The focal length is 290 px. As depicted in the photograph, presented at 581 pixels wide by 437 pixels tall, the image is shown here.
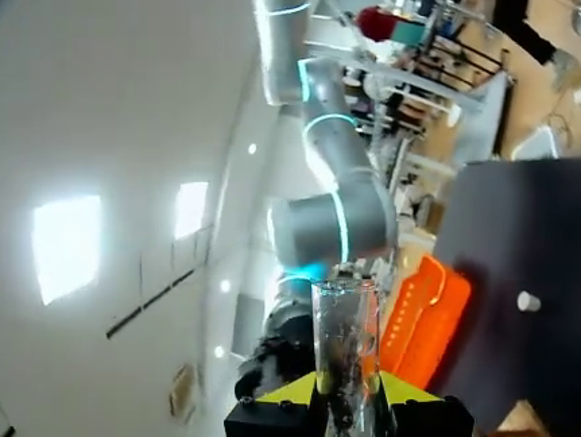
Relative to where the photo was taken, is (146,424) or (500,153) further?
(146,424)

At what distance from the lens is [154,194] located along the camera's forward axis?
248.4cm

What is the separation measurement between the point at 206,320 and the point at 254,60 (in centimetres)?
394.2

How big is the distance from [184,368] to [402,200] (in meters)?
3.816

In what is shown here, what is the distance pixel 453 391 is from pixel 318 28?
6478mm

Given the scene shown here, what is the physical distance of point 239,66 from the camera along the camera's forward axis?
10.935ft

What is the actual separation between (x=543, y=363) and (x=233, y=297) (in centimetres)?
570.2

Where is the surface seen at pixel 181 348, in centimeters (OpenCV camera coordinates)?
(-160.5, 171.6, 351.7)

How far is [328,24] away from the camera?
5.087 metres

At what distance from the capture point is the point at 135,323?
240.9 centimetres

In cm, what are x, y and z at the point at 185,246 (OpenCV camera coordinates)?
(-129.0, 29.2, 332.7)

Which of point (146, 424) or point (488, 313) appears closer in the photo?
point (488, 313)

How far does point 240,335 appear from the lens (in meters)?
5.855

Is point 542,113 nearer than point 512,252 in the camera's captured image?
No

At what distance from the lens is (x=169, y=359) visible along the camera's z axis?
317.1cm

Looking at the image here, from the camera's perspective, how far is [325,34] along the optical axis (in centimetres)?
513.2

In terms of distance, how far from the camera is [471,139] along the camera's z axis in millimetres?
1994

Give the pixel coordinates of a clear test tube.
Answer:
[345,336]
